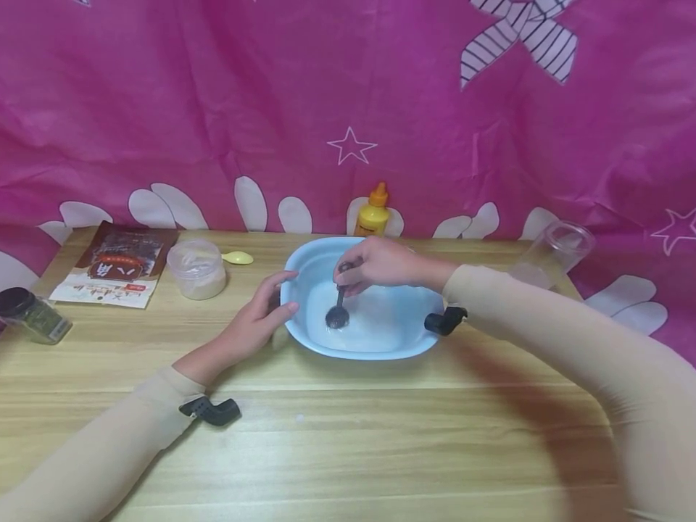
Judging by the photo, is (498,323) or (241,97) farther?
(241,97)

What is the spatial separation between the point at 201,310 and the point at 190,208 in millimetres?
223

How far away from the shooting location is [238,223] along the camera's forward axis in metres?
0.673

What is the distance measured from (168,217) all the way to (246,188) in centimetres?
17.3

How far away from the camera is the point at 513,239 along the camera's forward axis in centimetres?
78.5

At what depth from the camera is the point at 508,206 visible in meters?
0.684

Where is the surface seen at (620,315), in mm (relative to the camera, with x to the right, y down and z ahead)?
(479, 107, 621)

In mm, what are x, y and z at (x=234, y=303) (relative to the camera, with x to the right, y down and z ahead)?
(-201, 83, 586)

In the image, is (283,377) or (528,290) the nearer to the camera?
(528,290)

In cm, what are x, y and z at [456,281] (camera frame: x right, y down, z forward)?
(12.9, 2.7, 40.9)

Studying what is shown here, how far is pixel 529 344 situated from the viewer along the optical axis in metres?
0.375

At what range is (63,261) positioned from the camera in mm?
574

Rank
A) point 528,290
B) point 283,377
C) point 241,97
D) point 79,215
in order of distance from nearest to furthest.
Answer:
point 528,290 < point 241,97 < point 283,377 < point 79,215

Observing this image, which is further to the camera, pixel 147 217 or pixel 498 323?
pixel 147 217

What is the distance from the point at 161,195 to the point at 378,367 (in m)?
0.505

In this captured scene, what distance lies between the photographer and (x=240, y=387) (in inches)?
19.15

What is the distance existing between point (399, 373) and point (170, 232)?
0.530 meters

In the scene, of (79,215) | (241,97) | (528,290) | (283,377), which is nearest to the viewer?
(528,290)

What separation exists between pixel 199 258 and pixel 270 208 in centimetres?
17.2

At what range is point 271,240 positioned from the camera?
703 mm

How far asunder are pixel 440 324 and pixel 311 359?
0.216 metres

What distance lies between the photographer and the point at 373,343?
1.837 feet

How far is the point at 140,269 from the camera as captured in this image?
0.583 metres
